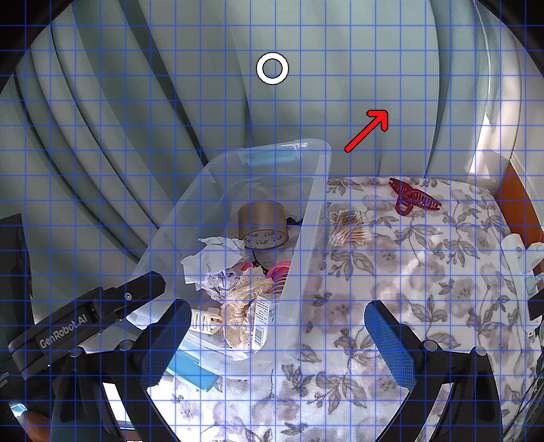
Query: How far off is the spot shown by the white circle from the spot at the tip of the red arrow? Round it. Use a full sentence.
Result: The Euclidean distance from the spot at the tip of the red arrow to the spot shown by the white circle measures 21 centimetres.
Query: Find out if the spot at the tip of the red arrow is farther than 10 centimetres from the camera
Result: Yes.
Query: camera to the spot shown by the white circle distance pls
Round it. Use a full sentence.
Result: The z-distance from the camera to the spot shown by the white circle is 26 centimetres.
